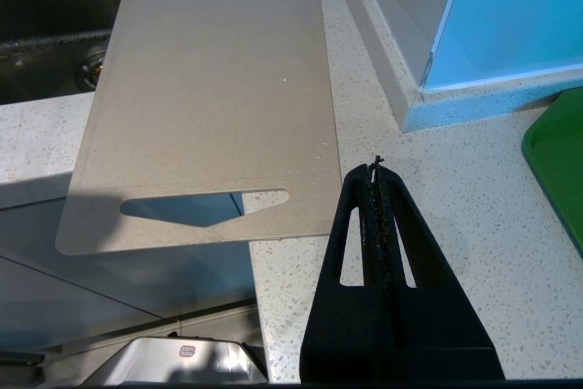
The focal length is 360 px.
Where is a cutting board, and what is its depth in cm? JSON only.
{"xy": [209, 116], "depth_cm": 35.8}
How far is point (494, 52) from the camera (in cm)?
31.6
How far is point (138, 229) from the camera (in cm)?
29.8
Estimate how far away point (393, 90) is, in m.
0.359
